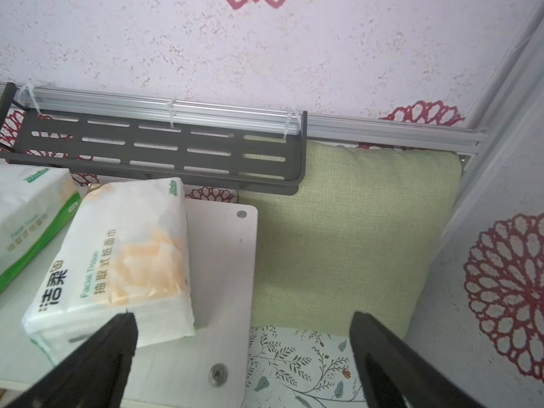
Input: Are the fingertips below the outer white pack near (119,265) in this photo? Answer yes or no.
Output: Yes.
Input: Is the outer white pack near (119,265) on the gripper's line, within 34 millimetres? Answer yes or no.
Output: No.
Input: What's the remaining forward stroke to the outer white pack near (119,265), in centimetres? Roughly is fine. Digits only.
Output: 5
